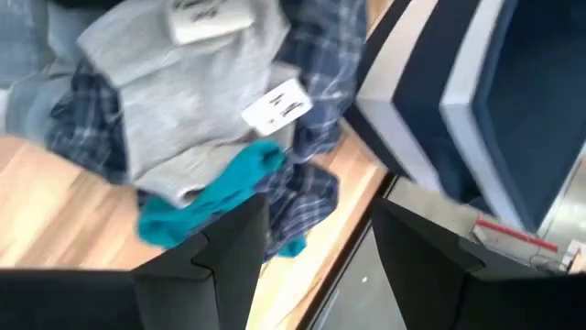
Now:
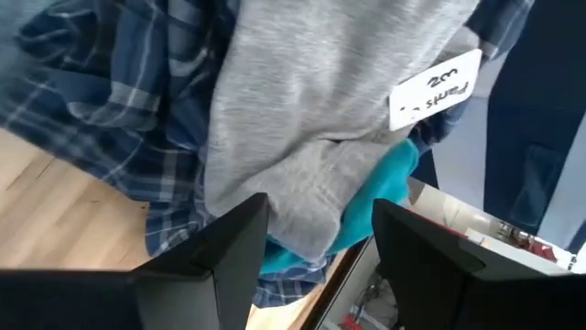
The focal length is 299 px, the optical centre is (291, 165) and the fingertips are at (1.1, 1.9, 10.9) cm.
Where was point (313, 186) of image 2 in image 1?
[196, 170]
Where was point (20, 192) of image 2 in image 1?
[76, 189]
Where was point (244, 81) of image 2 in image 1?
[136, 120]
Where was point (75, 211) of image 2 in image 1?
[106, 201]
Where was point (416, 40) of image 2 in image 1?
[236, 83]
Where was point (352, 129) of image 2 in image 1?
[226, 137]
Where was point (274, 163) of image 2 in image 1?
[169, 159]
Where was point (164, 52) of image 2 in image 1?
[101, 113]
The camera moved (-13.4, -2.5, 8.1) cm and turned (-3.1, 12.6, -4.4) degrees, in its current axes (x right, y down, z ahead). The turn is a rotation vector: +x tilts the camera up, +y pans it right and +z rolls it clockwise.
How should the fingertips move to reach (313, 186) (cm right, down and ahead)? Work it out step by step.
Match in image 1: (196, 170)
Lens distortion: small
Without the rotation = (196, 170) rotated by (3.1, -12.6, 4.4) degrees = (117, 143)
Shift in x = 117 - 313 = -196 px
Pixels from centre = 117 - 291 = -174 px
Depth = (focal length * move right - pixels from centre * move ahead) / shift = (299 * (-13.4) - (-174) * 8.1) / (-196) = (-4006.6 - (-1409.4)) / (-196) = -2597.2 / (-196) = 13.3 cm
Right of the camera = (x - centre x) * depth / focal length = (313 - 291) * 13.3 / 299 = 1.0 cm
Down from the camera = (y - centre y) * depth / focal length = (186 - 165) * 13.3 / 299 = 0.9 cm
Offset = (right, down, depth) - fingertips = (1.0, 0.9, 13.3) - (1.1, 1.9, 10.9) = (-0.1, -1.0, 2.4) cm
Would the fingertips close on that exact spot? no
